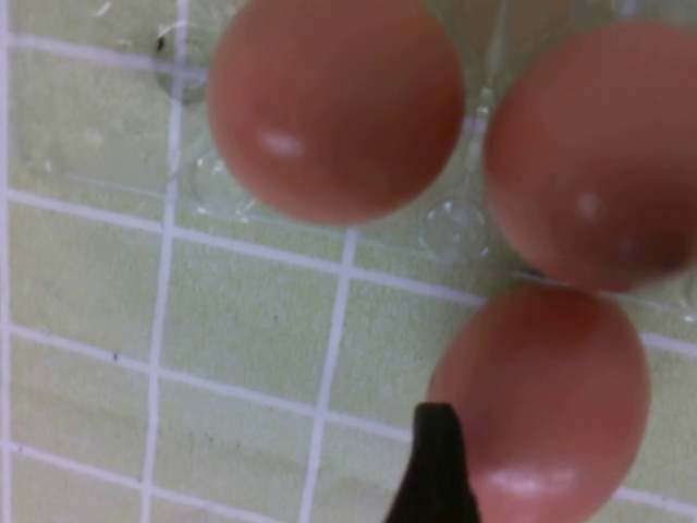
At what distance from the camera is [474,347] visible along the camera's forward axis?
0.134 metres

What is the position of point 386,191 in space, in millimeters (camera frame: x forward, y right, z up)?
(106, 8, 13)

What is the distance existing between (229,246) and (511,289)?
70 mm

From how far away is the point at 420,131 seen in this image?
0.104m

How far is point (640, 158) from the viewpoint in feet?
0.328

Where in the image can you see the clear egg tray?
(456, 228)

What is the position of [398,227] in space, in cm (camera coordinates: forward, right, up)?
(15.5, 1.4, 1.0)

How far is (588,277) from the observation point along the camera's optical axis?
0.368 ft

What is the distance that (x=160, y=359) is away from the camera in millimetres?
179

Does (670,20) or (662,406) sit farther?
(662,406)

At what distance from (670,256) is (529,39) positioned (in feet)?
0.183

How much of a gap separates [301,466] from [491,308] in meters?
0.076

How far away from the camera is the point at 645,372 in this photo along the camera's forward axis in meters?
0.132

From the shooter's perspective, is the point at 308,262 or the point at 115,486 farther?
the point at 115,486

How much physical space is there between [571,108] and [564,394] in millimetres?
52

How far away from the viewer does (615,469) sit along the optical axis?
0.410ft

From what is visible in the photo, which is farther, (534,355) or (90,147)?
(90,147)

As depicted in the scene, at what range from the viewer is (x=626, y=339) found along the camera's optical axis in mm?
130
